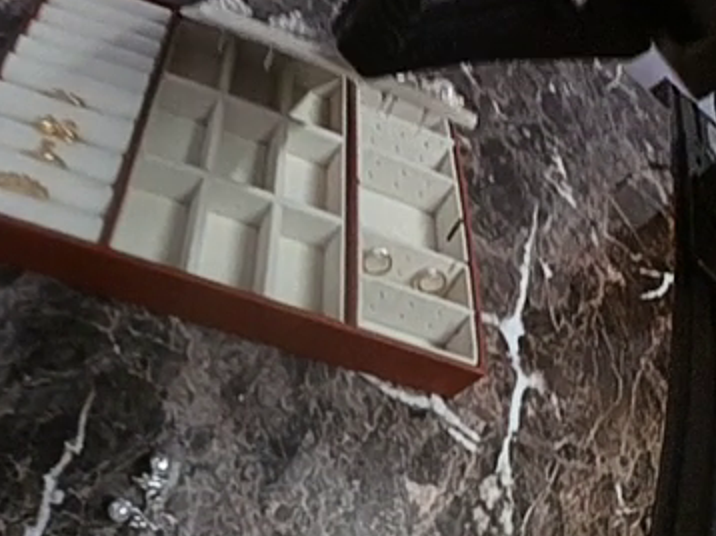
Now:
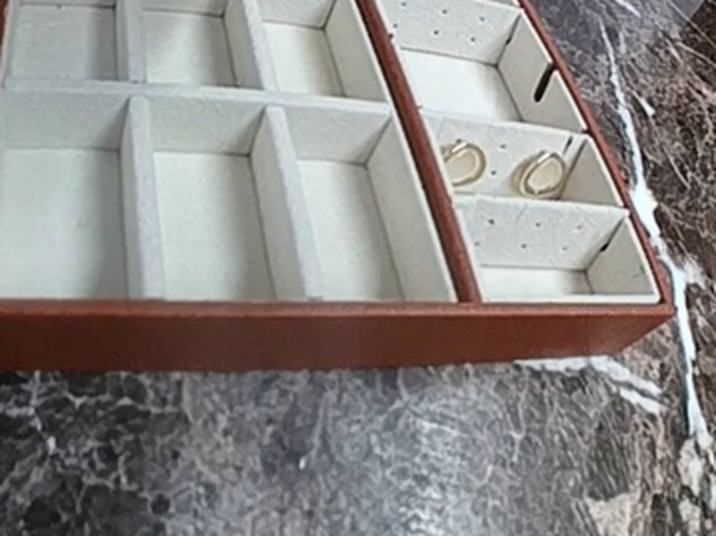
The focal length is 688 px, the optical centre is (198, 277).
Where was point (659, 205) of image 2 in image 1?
[525, 333]
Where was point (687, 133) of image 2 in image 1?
[575, 294]
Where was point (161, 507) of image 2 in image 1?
[163, 394]
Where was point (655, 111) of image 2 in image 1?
[553, 274]
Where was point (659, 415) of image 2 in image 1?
[474, 452]
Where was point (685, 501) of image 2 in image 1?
[478, 508]
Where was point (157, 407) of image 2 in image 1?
[173, 347]
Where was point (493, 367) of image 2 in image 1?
[364, 385]
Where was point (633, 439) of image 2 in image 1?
[449, 458]
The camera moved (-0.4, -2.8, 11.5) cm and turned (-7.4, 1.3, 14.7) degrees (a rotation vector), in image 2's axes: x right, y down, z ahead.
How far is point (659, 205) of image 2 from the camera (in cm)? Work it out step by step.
In image 1: (525, 333)
Lens distortion: too large to triangulate
Estimated depth ~ 18.6 cm
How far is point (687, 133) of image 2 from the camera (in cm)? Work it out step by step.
In image 1: (575, 294)
Lens distortion: too large to triangulate
Estimated depth ~ 21.3 cm
